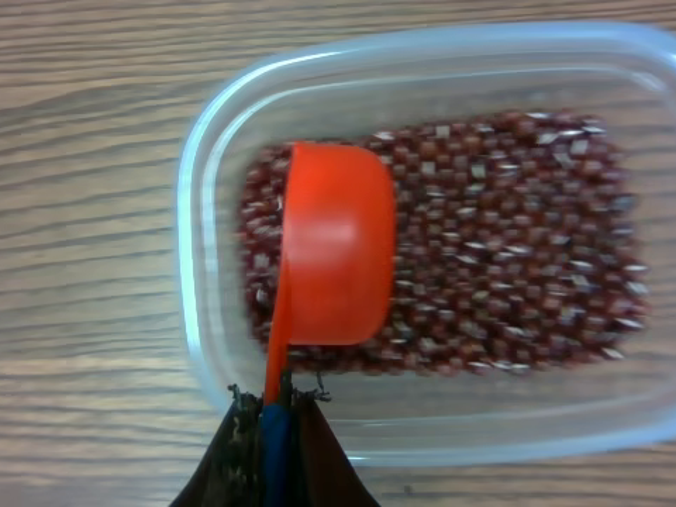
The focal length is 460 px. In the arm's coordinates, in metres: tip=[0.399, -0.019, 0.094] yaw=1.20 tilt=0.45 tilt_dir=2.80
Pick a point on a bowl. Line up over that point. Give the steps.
Bowl: pixel (616, 71)
Going straight down, the gripper lands at: (291, 349)
Error right in the image ≈ 0.093 m
Error up in the image ≈ 0.089 m
Image right, in the arm's axes = (cos(yaw), sin(yaw)) = (cos(1.20), sin(1.20)) = (0.362, 0.932)
Image up, in the arm's axes = (-sin(yaw), cos(yaw)) = (-0.932, 0.362)
Move = error right · image right + error up · image up = 0.093 · (0.362, 0.932) + 0.089 · (-0.932, 0.362) = (-0.049, 0.119) m
Target = tip + move = (0.399, -0.019) + (-0.049, 0.119) = (0.350, 0.100) m
Length of the move = √((-0.049)² + 0.119²) = 0.129 m
Lined up before moving (within 0.02 m)? 0.129 ≥ 0.02, so no
